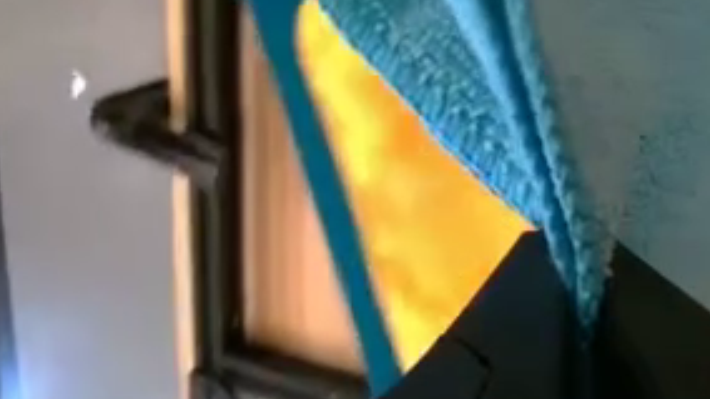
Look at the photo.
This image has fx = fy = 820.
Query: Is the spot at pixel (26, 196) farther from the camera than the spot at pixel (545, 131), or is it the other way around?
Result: The spot at pixel (26, 196), I'd say.
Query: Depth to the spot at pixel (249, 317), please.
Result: 457 millimetres or so.
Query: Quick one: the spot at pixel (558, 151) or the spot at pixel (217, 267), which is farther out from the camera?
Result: The spot at pixel (217, 267), I'd say.
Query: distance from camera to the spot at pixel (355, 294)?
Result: I'd say 324 millimetres.
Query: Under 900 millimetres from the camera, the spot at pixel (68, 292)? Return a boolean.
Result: False
